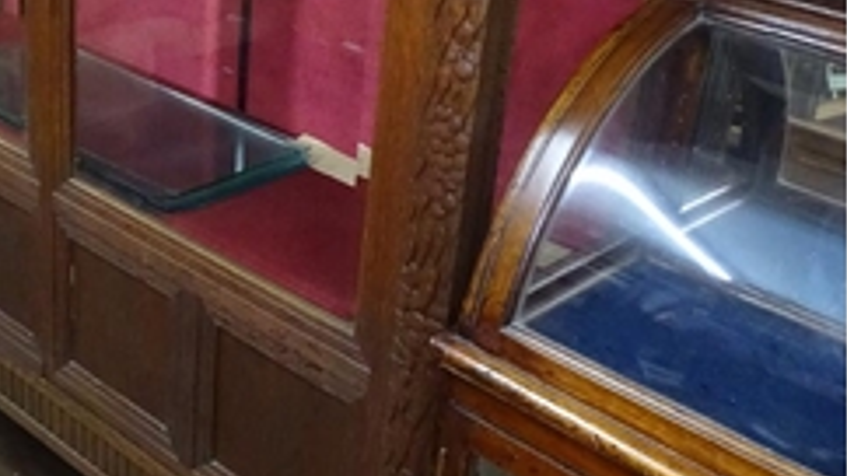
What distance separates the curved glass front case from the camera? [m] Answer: approx. 1.27 m
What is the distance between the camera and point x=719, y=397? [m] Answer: approx. 1.12 m
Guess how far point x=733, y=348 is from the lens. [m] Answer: approx. 1.17 m
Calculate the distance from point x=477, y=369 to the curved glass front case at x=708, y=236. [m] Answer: approx. 0.23 m
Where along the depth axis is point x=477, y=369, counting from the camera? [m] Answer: approx. 1.21 m
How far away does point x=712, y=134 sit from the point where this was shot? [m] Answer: approx. 1.34 m
